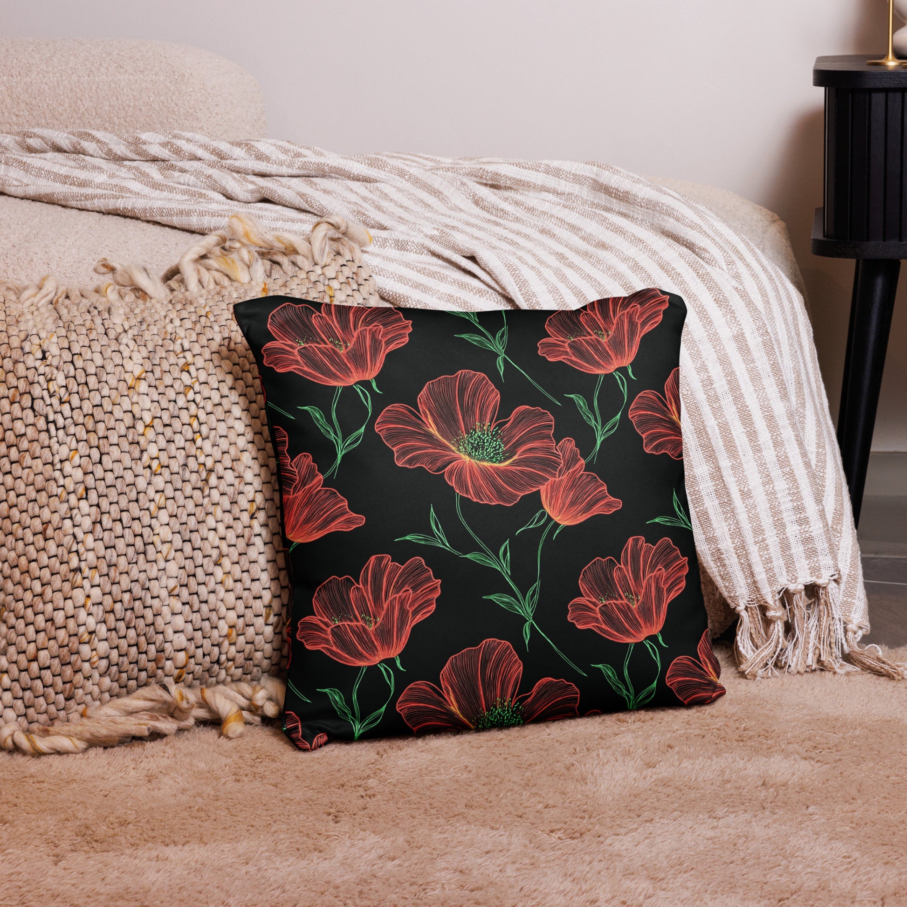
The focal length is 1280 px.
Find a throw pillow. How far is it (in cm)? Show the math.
Position in the image: (481, 514)
Opposite edges: (285, 297), (637, 706)
Size in pixels = √((637 − 285)² + (706 − 297)²) = 540 px
Physical size ≈ 50.6 cm
Depth = focal length × physical size ÷ size in pixels = 1280 × 50.6 ÷ 540 = 119.9 cm
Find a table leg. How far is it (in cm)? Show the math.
Position in the image: (865, 367)
Opposite edges: (855, 521), (876, 258)
Size in pixels = √((876 − 855)² + (521 − 258)²) = 264 px
Physical size ≈ 35.1 cm
Depth = focal length × physical size ÷ size in pixels = 1280 × 35.1 ÷ 264 = 170.2 cm
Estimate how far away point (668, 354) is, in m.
1.27
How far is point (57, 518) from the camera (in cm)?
118.8
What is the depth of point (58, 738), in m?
1.18
